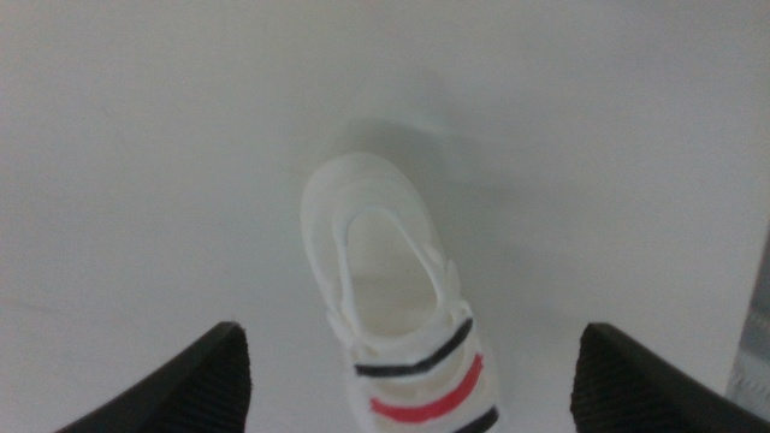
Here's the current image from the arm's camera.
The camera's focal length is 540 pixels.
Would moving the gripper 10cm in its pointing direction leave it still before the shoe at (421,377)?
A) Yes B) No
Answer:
B) No
